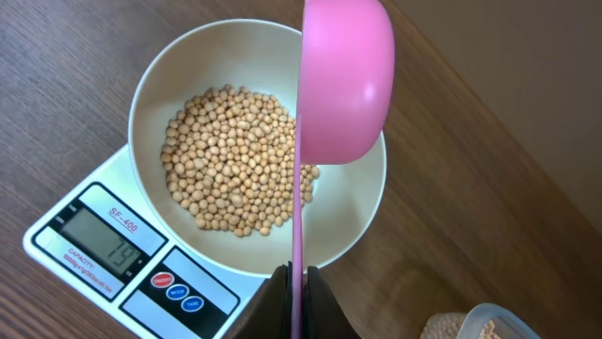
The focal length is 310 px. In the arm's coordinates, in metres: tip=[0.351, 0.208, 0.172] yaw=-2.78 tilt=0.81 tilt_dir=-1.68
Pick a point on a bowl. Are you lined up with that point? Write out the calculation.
Bowl: pixel (239, 52)
Where the gripper would land, going straight down: (235, 269)
Gap right in the picture ~ -0.001 m
Gap up in the picture ~ 0.150 m
Picture right, in the arm's axes = (cos(yaw), sin(yaw)) = (cos(-2.78), sin(-2.78)) = (-0.935, -0.354)
Picture up, in the arm's axes = (-sin(yaw), cos(yaw)) = (0.354, -0.935)
Move = gap right * picture right + gap up * picture up = -0.001 * (-0.935, -0.354) + 0.150 * (0.354, -0.935) = (0.054, -0.140) m
Target = tip + move = (0.351, 0.208) + (0.054, -0.140) = (0.405, 0.068) m
Length of the move = sqrt(0.054**2 + (-0.140)**2) = 0.150 m
Lined up (within 0.02 m)? 0.150 >= 0.02, so no
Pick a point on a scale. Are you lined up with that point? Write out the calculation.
Scale: pixel (99, 240)
Where the gripper would land, going straight down: (235, 269)
Gap right in the picture ~ -0.077 m
Gap up in the picture ~ 0.016 m
Picture right, in the arm's axes = (cos(yaw), sin(yaw)) = (cos(-2.78), sin(-2.78)) = (-0.935, -0.354)
Picture up, in the arm's axes = (-sin(yaw), cos(yaw)) = (0.354, -0.935)
Move = gap right * picture right + gap up * picture up = -0.077 * (-0.935, -0.354) + 0.016 * (0.354, -0.935) = (0.078, 0.012) m
Target = tip + move = (0.351, 0.208) + (0.078, 0.012) = (0.429, 0.220) m
Length of the move = sqrt(0.078**2 + 0.012**2) = 0.079 m
Lined up (within 0.02 m)? 0.079 >= 0.02, so no
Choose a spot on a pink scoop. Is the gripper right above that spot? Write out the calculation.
Pink scoop: pixel (348, 48)
Where the gripper would land, going straight down: (235, 269)
Gap right in the picture ~ 0.008 m
Gap up in the picture ~ 0.072 m
Picture right, in the arm's axes = (cos(yaw), sin(yaw)) = (cos(-2.78), sin(-2.78)) = (-0.935, -0.354)
Picture up, in the arm's axes = (-sin(yaw), cos(yaw)) = (0.354, -0.935)
Move = gap right * picture right + gap up * picture up = 0.008 * (-0.935, -0.354) + 0.072 * (0.354, -0.935) = (0.018, -0.070) m
Target = tip + move = (0.351, 0.208) + (0.018, -0.070) = (0.369, 0.138) m
Length of the move = sqrt(0.018**2 + (-0.070)**2) = 0.072 m
Lined up (within 0.02 m)? 0.072 >= 0.02, so no
